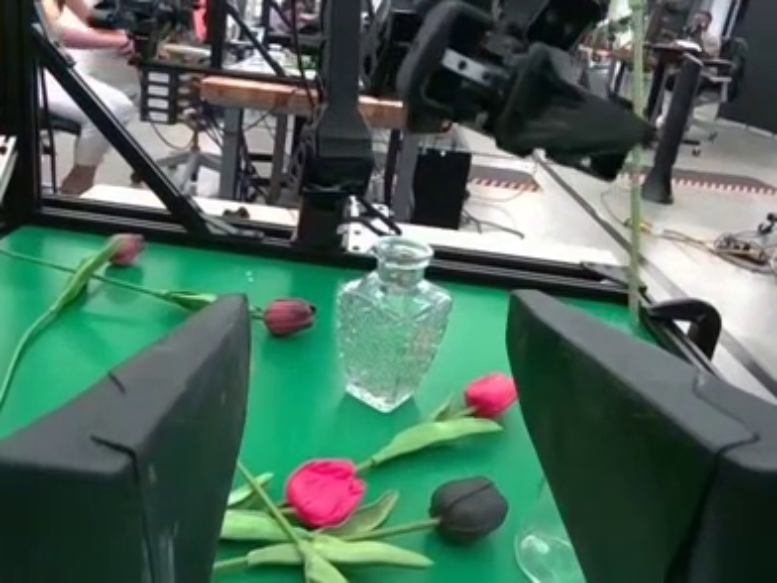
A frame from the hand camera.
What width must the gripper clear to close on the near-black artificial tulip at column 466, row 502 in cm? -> 4.2 cm.
